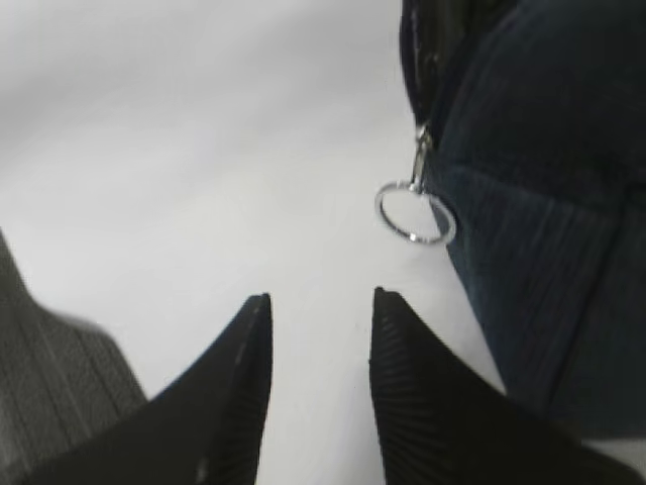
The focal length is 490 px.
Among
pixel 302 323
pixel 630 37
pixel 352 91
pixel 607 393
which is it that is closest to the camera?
pixel 630 37

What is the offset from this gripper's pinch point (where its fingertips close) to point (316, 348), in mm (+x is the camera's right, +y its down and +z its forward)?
(-3, 31, 105)

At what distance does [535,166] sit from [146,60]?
37.1 centimetres

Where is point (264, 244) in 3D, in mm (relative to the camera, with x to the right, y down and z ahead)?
(-33, 11, 271)

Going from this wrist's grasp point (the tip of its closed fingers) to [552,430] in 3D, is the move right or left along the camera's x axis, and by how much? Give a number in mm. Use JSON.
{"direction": "right", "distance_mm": 32}

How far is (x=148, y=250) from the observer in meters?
0.285

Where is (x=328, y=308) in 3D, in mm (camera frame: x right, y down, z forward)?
(2, 40, 237)

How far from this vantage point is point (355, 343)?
0.223 m

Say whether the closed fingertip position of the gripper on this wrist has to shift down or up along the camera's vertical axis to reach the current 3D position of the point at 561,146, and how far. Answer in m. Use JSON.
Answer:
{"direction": "up", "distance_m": 0.045}

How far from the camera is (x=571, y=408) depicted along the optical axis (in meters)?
0.166

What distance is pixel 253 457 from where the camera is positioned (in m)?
0.099

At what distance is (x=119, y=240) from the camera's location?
0.294 meters

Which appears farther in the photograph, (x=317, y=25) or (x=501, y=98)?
(x=317, y=25)

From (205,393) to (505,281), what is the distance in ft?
0.363

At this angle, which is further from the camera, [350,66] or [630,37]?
[350,66]

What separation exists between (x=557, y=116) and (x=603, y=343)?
2.88 inches

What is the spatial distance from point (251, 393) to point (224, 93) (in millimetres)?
306

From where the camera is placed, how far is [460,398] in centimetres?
7.6

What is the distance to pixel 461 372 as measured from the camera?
0.274 feet

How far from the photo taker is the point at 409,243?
251 millimetres

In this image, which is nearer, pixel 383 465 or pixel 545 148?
pixel 545 148

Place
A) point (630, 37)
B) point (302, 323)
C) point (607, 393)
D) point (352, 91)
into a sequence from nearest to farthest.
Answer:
point (630, 37), point (607, 393), point (302, 323), point (352, 91)

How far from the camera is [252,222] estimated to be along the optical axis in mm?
283

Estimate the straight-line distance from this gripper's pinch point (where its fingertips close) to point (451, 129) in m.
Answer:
0.067

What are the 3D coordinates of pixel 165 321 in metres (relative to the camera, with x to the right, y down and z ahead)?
(-0.081, 0.050, 0.252)

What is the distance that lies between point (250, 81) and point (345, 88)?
7.6 centimetres

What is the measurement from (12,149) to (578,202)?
392mm
